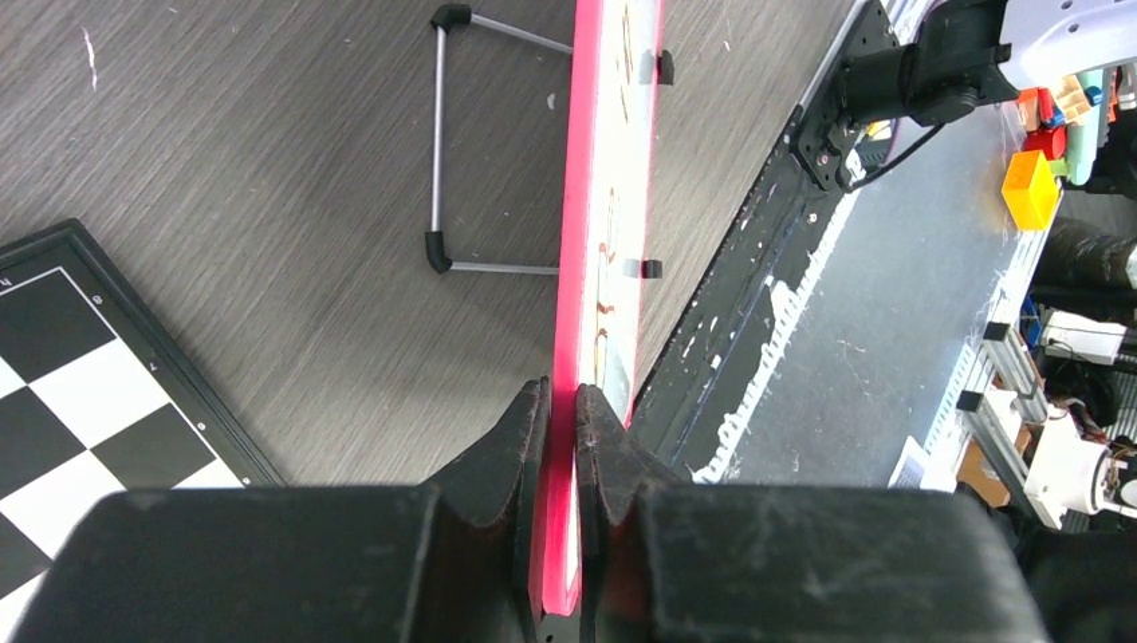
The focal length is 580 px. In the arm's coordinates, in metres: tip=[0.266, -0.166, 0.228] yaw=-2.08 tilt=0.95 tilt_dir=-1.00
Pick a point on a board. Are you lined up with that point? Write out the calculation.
Board: pixel (115, 422)
Going straight down, the gripper lands at: (356, 333)
Offset right in the picture ≈ -0.109 m
Offset up in the picture ≈ -0.032 m
Picture right, in the arm's axes = (cos(yaw), sin(yaw)) = (cos(-2.08), sin(-2.08)) = (-0.487, -0.873)
Picture up, in the arm's axes = (-sin(yaw), cos(yaw)) = (0.873, -0.487)
Move = offset right × picture right + offset up × picture up = -0.109 × (-0.487, -0.873) + (-0.032) × (0.873, -0.487) = (0.025, 0.111) m
New position = tip + move = (0.266, -0.166) + (0.025, 0.111) = (0.291, -0.055) m
Length of the move = √(0.025² + 0.111²) = 0.114 m
Lined up (within 0.02 m)? 0.114 ≥ 0.02, so no
